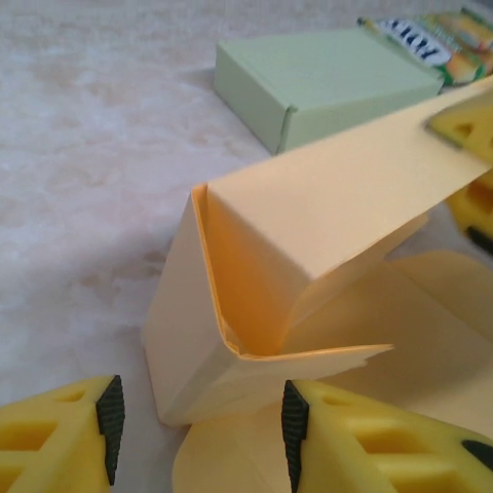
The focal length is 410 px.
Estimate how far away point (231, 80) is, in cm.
31.6
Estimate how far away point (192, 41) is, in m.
0.408
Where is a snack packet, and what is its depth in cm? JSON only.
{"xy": [455, 43], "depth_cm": 40.5}
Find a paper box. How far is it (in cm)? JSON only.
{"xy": [279, 235], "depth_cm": 9.5}
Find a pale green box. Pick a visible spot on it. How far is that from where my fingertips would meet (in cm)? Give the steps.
Where the fingertips would meet: pixel (204, 397), depth ≈ 9.4 cm
Pale green box: pixel (297, 87), depth ≈ 28.4 cm
Forward = object depth − fingertip depth = 28.4 − 9.4 = 19.0 cm
Right of the fingertips ≈ 6.7 cm
Down from the fingertips ≈ -14.8 cm
Distance = √(forward² + right² + down²) = √(19.0² + 6.7² + (-14.8)²) = 25.0 cm
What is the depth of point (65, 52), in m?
0.367
